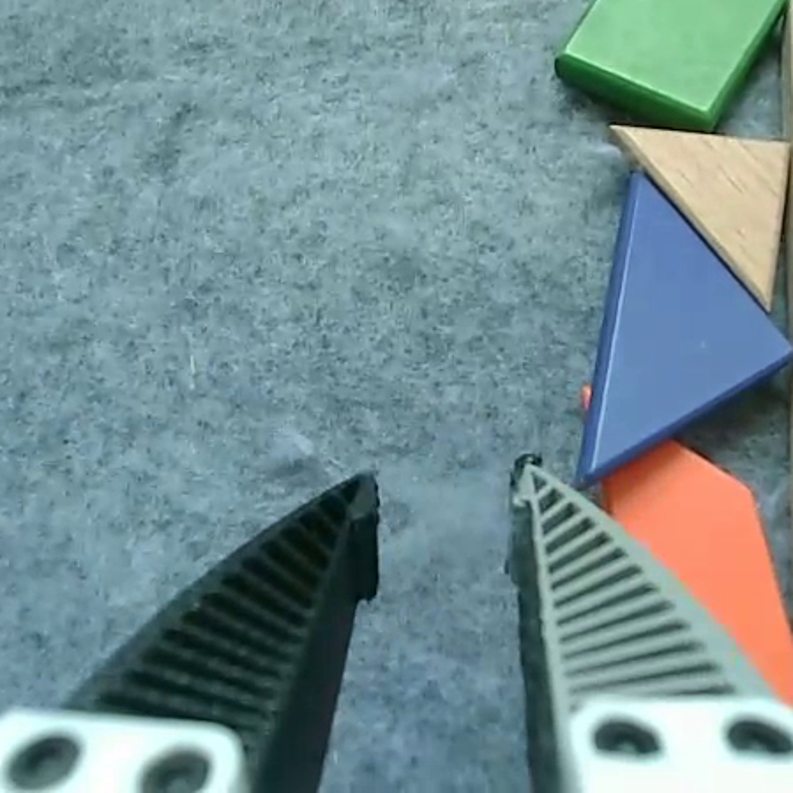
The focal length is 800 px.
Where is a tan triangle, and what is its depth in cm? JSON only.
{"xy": [728, 193], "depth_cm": 15.0}
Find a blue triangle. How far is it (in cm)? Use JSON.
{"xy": [673, 336], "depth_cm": 14.3}
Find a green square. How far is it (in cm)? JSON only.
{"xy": [673, 23], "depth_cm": 16.0}
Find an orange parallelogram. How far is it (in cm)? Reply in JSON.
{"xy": [717, 544], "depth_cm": 13.5}
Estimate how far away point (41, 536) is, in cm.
17.0
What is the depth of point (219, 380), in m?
0.170
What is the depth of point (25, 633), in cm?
16.5
